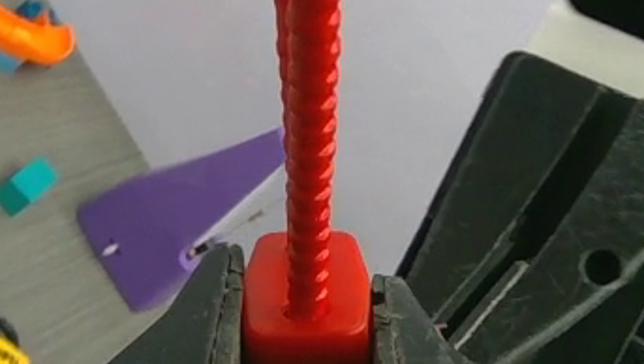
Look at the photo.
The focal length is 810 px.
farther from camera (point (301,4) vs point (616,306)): point (616,306)
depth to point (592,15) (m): 0.216
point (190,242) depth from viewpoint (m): 0.693
